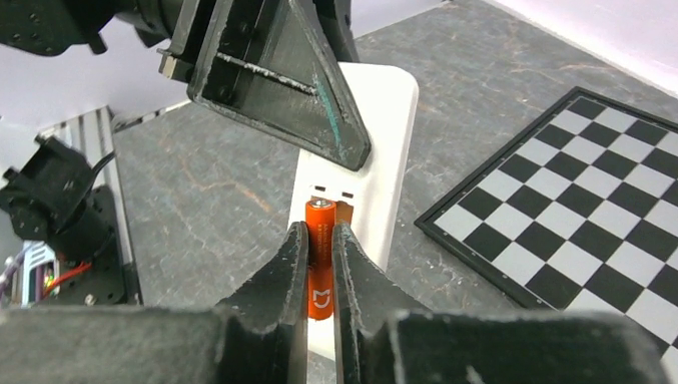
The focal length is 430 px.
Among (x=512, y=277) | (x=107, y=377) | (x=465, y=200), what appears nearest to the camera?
(x=107, y=377)

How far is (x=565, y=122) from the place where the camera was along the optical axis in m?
0.53

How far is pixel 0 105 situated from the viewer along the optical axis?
651mm

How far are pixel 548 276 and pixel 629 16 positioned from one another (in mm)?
433

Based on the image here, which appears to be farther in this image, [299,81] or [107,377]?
[299,81]

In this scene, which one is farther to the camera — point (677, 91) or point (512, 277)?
point (677, 91)

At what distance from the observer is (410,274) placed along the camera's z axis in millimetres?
447

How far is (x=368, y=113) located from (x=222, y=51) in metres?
0.07

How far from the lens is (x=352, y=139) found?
17.2 centimetres

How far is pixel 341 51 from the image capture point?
0.21 metres

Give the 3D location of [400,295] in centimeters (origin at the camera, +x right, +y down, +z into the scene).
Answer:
(1.2, 2.0, 8.6)

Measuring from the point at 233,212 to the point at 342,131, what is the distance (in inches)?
15.19

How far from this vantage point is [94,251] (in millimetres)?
490

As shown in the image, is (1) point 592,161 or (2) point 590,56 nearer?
(1) point 592,161

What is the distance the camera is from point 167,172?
1.953ft

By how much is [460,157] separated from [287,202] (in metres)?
0.22

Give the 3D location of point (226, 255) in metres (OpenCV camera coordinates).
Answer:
(-0.128, 0.072, 0.491)

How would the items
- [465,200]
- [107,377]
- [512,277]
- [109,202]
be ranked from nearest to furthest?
[107,377] → [512,277] → [465,200] → [109,202]

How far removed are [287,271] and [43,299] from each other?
0.51 meters

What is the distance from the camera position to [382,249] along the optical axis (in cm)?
18.6

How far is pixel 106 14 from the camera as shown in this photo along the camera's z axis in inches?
10.30

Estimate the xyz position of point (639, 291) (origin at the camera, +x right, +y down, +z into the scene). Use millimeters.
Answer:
(263, 87, 385)

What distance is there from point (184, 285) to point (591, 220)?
0.43m
